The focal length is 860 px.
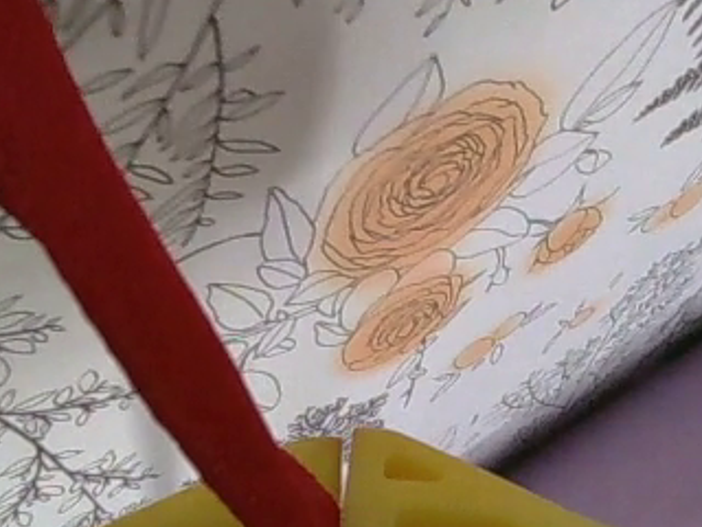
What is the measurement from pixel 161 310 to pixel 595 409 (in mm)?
291

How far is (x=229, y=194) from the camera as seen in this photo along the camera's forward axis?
99mm

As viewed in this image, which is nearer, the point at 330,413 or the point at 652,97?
the point at 652,97

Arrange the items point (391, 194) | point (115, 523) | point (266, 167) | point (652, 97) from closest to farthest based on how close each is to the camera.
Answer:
point (115, 523) < point (266, 167) < point (391, 194) < point (652, 97)

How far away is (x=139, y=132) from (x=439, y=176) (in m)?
0.05

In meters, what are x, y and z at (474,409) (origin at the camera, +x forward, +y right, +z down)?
(0.237, 0.033, 0.039)

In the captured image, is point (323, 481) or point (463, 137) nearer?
point (323, 481)

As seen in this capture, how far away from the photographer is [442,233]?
0.460 ft

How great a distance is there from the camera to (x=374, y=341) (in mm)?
160

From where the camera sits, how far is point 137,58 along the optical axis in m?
0.07

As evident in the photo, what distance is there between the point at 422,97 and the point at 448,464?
4.5 centimetres

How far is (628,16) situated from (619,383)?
0.748 ft

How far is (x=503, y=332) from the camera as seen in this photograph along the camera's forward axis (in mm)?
199

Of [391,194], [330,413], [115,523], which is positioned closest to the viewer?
[115,523]

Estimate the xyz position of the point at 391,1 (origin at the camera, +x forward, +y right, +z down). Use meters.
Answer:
(0.088, 0.004, -0.028)

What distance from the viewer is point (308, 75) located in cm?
9.0

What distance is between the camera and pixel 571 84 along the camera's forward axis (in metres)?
0.12

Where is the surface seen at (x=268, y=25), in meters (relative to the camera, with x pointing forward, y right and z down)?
(0.081, -0.008, -0.023)

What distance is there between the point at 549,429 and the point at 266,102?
0.25 metres

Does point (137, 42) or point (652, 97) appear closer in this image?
point (137, 42)

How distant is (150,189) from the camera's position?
9.1 cm

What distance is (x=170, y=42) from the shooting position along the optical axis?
0.249ft

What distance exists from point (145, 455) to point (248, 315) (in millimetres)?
36
